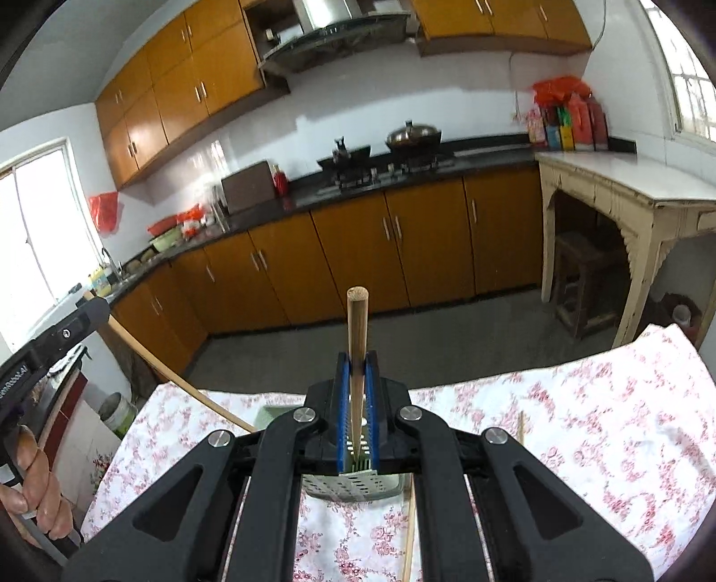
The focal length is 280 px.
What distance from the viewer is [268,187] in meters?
1.773

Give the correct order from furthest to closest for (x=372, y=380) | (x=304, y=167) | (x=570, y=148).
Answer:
(x=304, y=167) > (x=570, y=148) > (x=372, y=380)

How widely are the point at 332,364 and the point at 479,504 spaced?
4.590 feet

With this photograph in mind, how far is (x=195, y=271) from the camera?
1.612m

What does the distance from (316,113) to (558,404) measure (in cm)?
188.7

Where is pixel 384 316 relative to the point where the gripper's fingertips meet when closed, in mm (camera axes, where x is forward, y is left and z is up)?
(1513, -159, -116)

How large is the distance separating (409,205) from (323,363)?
91.9 cm

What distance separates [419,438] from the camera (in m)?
0.068

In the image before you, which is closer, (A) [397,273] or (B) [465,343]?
(B) [465,343]

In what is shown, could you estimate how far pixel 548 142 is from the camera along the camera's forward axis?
4.074 feet

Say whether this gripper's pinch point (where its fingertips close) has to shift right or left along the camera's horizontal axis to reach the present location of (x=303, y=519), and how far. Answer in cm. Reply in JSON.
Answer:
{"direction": "left", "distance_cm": 7.0}

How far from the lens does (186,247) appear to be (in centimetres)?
157.6

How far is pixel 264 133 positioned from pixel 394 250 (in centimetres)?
125.1

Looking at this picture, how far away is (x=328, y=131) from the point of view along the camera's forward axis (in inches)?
62.22

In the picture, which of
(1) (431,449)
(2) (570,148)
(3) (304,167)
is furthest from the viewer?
(3) (304,167)

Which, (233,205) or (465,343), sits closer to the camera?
(465,343)

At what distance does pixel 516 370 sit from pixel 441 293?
61.5 cm

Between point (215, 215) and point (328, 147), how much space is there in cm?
100.9

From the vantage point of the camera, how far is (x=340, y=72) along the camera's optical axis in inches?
53.30

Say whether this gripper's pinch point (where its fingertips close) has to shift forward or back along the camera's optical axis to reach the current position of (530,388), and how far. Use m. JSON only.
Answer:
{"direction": "forward", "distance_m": 0.203}

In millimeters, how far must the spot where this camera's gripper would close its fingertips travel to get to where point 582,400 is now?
375

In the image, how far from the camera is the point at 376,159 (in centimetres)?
155.3

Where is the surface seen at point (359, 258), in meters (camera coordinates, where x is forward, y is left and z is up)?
(1.426, -0.009, 0.168)

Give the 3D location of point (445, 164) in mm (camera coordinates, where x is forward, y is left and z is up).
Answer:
(1276, -457, 658)

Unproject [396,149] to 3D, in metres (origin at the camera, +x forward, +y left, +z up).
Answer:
(1.323, -0.207, 0.753)

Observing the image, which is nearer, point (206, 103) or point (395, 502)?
point (395, 502)

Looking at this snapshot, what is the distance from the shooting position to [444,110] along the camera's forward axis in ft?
4.613
